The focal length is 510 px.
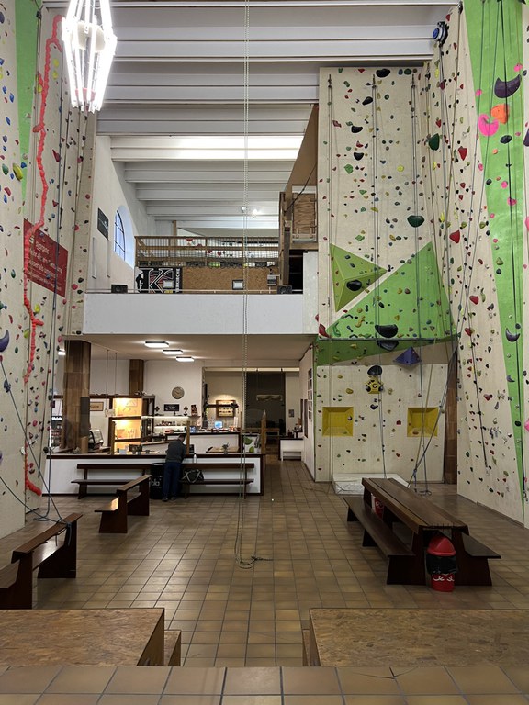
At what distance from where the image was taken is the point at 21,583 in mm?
3656

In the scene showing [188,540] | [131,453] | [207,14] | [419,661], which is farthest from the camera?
[131,453]

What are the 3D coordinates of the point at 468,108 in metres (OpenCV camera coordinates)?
(2.74, -3.27, 6.86)

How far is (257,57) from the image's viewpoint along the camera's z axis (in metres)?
8.45

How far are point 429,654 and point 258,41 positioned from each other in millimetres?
9013

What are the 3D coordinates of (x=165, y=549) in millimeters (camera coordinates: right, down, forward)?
(-1071, 2136, 5551)

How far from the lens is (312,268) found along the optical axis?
366 inches

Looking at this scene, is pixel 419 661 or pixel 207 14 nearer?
pixel 419 661

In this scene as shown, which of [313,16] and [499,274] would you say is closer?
[499,274]

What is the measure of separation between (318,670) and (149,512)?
6.20 metres

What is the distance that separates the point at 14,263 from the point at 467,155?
611cm

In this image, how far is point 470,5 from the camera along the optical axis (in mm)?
6742

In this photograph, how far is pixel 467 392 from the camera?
24.9 ft

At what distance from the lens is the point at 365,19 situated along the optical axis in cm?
820

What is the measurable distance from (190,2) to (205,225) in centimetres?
1032

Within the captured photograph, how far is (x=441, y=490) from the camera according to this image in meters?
8.93

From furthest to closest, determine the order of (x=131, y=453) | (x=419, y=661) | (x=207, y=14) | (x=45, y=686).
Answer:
(x=131, y=453)
(x=207, y=14)
(x=419, y=661)
(x=45, y=686)

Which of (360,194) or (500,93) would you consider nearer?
(500,93)

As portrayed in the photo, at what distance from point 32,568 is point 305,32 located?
27.8 feet

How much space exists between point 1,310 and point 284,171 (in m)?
9.73

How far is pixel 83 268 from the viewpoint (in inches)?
358

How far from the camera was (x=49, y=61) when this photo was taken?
7.21 m

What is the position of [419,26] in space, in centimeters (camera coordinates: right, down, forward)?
(251, -529, 829)
